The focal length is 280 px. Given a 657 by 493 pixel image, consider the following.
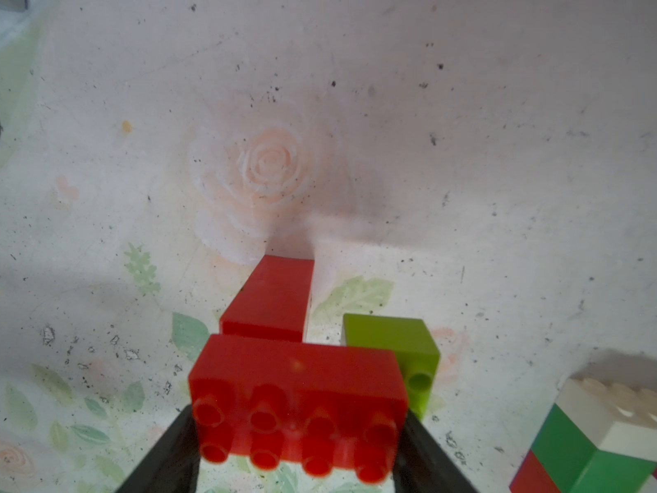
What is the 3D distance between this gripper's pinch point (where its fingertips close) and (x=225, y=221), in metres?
0.115

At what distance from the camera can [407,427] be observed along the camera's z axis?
0.079 m

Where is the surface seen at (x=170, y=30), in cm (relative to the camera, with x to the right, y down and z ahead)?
(-8.4, -10.7, 14.1)

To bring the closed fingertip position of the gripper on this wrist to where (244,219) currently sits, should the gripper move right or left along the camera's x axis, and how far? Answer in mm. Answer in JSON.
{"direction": "left", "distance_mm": 42}

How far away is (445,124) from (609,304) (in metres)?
0.138

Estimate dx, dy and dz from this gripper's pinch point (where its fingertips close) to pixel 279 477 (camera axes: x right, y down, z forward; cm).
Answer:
(-3.1, 12.7, 13.0)

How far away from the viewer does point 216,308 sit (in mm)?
182

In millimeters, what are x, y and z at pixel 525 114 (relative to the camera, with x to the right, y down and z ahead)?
(97, -61, 153)

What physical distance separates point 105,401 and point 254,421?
223 millimetres

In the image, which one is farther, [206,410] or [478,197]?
[478,197]

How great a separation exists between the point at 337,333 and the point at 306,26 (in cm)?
16.5

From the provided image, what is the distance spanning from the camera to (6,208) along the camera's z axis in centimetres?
16.5

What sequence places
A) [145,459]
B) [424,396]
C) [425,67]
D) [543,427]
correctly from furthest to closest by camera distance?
[543,427] > [425,67] > [424,396] > [145,459]

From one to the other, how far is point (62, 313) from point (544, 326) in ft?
1.090

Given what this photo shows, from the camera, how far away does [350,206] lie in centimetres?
16.5

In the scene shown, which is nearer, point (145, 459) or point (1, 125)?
point (145, 459)

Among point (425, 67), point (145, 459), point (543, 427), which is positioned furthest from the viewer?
point (543, 427)

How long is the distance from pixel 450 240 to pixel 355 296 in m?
0.063

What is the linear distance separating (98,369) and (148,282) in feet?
0.305

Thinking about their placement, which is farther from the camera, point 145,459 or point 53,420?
point 53,420

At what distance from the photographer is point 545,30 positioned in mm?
144

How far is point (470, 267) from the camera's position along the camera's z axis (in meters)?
0.174

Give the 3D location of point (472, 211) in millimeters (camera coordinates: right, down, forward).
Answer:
(79, -18, 165)

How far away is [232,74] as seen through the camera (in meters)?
0.147

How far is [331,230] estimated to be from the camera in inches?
6.62

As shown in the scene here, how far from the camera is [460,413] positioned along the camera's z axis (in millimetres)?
201

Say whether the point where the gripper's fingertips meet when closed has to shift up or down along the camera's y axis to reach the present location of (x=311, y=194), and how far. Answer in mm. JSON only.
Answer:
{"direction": "up", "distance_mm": 82}
